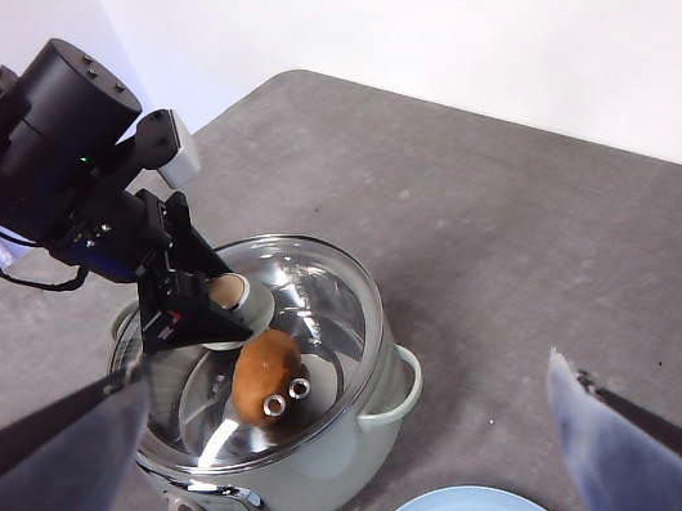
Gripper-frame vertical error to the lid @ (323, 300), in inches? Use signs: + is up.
-6.4
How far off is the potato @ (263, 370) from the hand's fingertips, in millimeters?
383
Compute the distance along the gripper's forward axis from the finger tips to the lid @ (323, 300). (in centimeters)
40.3
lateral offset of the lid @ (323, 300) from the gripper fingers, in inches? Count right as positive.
-1.1
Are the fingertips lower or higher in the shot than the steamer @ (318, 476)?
higher
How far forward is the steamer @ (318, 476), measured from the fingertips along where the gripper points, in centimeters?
24.3
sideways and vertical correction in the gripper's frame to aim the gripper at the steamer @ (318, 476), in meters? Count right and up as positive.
(-0.025, -0.240)
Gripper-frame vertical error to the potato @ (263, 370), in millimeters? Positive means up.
-193
